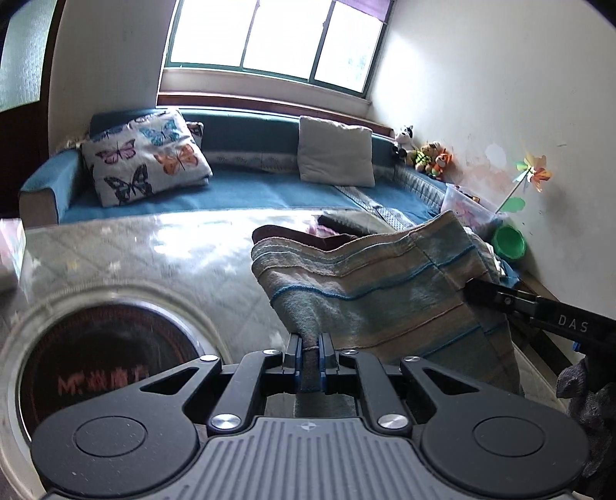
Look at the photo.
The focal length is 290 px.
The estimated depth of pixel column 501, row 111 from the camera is 1435 millimeters.
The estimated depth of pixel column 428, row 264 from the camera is 221 millimeters.
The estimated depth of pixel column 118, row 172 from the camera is 1060 millimeters.
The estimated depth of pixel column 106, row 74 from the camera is 1071 millimeters.
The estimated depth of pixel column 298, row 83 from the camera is 2172 millimeters.
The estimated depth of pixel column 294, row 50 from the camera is 2078 millimeters.
